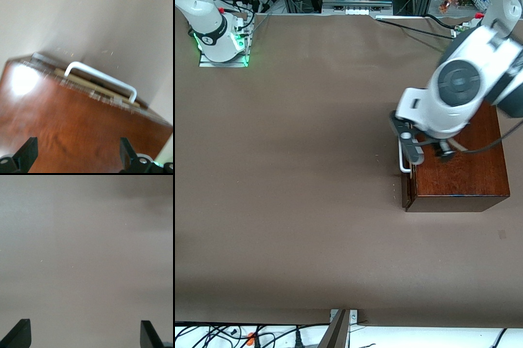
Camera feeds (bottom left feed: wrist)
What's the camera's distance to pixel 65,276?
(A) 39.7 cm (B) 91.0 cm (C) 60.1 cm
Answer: C
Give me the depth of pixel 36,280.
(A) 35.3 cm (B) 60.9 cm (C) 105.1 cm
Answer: B
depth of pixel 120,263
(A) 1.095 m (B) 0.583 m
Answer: B
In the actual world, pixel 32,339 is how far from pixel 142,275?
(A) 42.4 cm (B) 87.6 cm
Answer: A
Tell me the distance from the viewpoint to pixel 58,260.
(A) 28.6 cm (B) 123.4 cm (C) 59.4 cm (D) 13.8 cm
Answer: C
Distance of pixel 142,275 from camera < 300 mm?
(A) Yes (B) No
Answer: B
